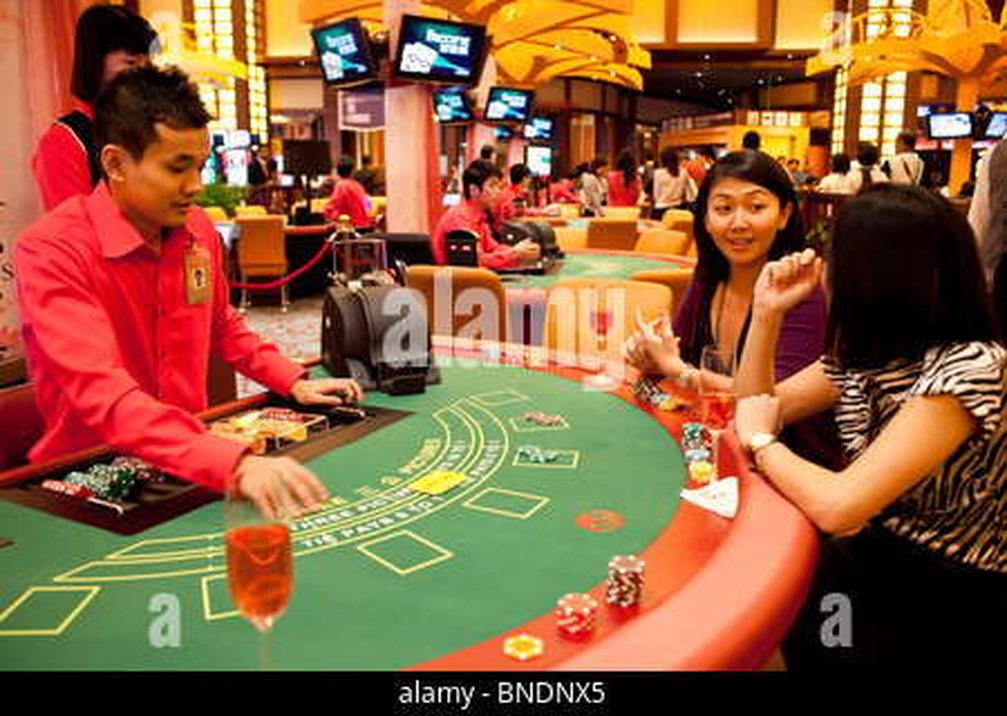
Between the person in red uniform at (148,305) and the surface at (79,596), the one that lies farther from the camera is the person in red uniform at (148,305).
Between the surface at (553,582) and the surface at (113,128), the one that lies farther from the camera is the surface at (113,128).
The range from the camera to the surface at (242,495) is 1.9 meters.
